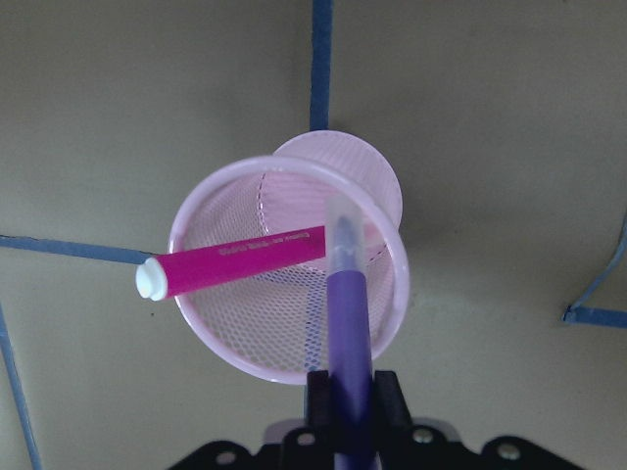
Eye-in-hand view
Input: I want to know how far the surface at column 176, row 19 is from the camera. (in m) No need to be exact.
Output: About 0.24 m
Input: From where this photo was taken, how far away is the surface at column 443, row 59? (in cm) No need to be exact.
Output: About 22 cm
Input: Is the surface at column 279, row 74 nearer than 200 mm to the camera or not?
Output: No
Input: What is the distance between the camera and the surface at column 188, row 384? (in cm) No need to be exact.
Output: About 32 cm
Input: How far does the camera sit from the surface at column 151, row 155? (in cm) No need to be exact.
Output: About 27 cm
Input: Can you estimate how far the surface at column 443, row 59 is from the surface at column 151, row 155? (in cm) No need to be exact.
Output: About 17 cm
